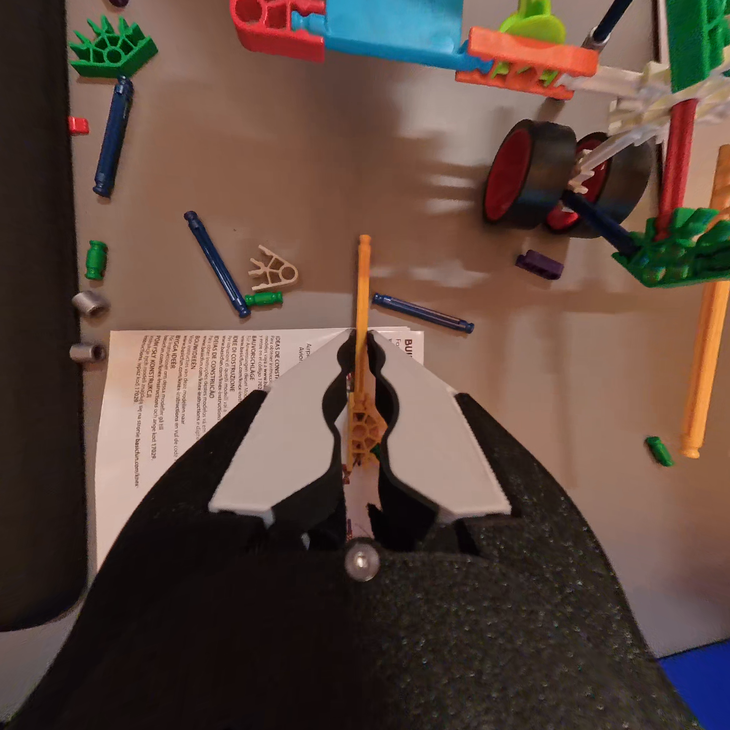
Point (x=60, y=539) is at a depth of 0.136m.
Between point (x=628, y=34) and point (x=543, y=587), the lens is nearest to point (x=543, y=587).
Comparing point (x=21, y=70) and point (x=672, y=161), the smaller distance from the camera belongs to point (x=672, y=161).
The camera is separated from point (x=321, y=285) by 0.158m.
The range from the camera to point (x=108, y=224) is 0.147m.
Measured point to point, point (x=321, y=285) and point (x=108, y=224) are 0.105m apart.
